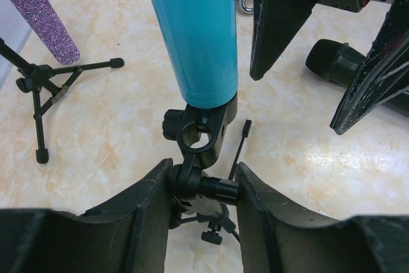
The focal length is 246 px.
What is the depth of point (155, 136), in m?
0.347
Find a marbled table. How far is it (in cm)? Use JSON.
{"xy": [321, 165], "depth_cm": 29.2}
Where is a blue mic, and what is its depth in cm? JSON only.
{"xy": [197, 51], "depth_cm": 11.2}
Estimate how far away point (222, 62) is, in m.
0.119
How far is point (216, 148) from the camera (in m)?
0.131
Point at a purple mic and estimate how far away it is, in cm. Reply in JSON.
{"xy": [46, 29], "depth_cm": 33.4}
